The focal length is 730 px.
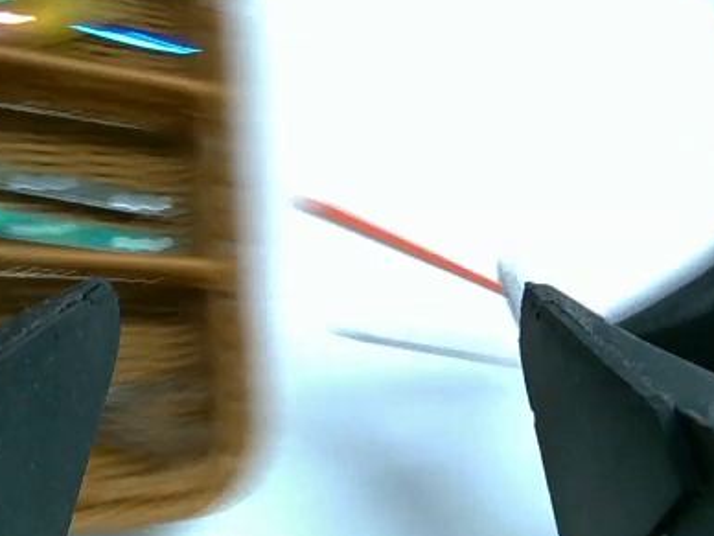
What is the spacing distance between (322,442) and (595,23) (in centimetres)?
49.7

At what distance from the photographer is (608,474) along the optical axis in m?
0.102

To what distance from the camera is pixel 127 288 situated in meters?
0.344

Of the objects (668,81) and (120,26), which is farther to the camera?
(668,81)

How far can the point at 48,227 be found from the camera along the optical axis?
12.92 inches

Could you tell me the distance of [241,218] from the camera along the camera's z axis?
0.330m

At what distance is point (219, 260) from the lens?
322 mm

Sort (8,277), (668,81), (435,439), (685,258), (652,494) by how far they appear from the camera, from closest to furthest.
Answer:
(652,494) < (8,277) < (435,439) < (685,258) < (668,81)

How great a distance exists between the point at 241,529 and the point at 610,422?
0.947 ft

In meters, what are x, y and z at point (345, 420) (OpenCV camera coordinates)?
(-0.007, 0.083, 0.402)

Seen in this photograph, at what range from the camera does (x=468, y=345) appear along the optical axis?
46.7 centimetres

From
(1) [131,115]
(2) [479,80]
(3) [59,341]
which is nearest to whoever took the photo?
(3) [59,341]

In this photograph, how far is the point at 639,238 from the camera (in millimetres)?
607

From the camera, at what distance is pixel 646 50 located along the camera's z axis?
71.4 centimetres

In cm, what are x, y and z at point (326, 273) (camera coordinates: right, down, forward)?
(-1.8, 0.3, 42.3)

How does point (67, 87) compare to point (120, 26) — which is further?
point (120, 26)

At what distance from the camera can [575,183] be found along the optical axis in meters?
0.581

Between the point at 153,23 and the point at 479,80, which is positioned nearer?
the point at 153,23

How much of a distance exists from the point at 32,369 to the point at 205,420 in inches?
8.73

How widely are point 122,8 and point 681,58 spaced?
1.977ft

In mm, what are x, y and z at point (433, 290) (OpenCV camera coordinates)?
(48, 14, 465)

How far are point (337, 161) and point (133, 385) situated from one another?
0.192m

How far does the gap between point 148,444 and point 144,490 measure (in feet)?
0.184
